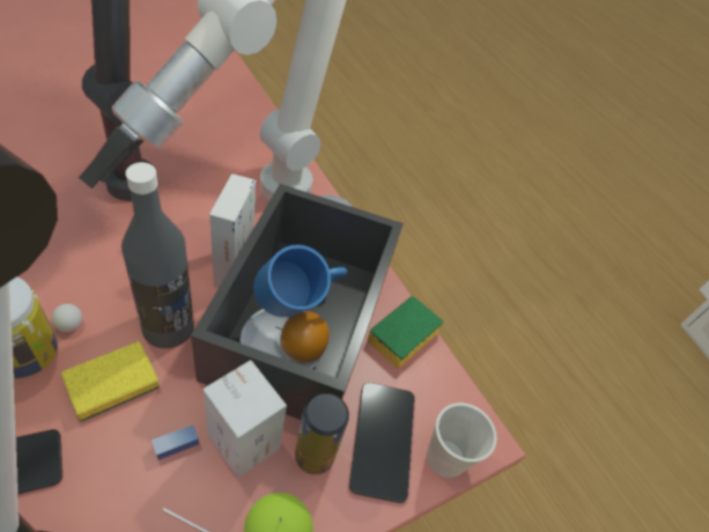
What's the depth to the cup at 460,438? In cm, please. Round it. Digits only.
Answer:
78
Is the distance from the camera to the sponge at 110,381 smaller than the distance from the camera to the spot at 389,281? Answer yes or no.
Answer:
yes
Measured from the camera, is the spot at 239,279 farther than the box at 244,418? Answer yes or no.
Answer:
yes
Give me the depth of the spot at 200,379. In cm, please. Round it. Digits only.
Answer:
78
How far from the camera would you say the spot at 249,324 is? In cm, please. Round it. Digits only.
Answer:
82
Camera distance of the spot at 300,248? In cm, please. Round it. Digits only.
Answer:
72
